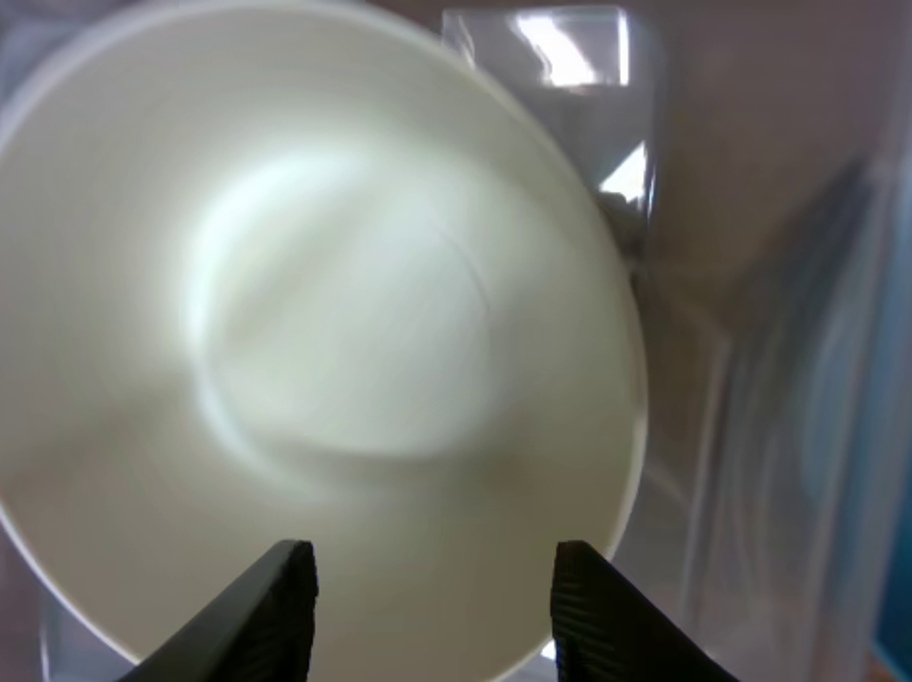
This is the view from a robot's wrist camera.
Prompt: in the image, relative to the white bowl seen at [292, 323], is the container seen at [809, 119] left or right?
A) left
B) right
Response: B

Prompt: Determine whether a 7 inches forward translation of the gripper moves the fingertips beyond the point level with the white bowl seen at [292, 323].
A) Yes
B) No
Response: A

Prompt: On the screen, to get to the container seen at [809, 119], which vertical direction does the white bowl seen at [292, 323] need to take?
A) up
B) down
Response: A

